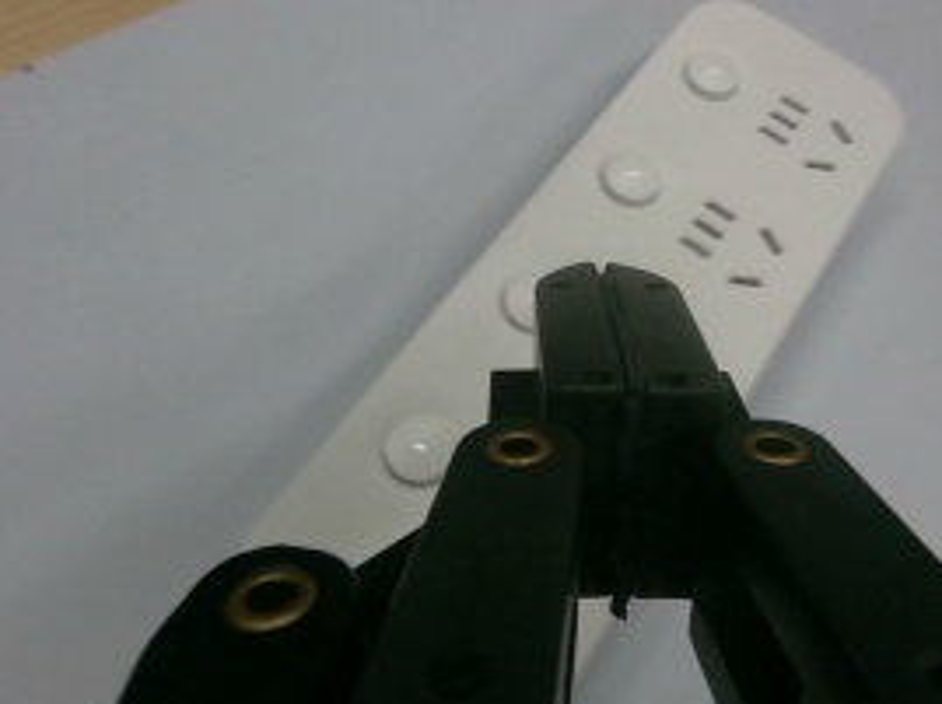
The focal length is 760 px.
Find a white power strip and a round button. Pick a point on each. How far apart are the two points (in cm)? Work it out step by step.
White power strip: pixel (709, 187), depth ≈ 18.9 cm
Round button: pixel (418, 443), depth ≈ 15.4 cm
Gap in the image plane ≈ 8.9 cm
Depth gap = 18.9 - 15.4 = 3.5 cm
Distance = √(gap in the image plane² + depth gap²) = √(8.9² + 3.5²) = 9.6 cm
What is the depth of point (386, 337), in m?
0.196
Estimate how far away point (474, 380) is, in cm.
16.3
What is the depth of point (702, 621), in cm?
8.3
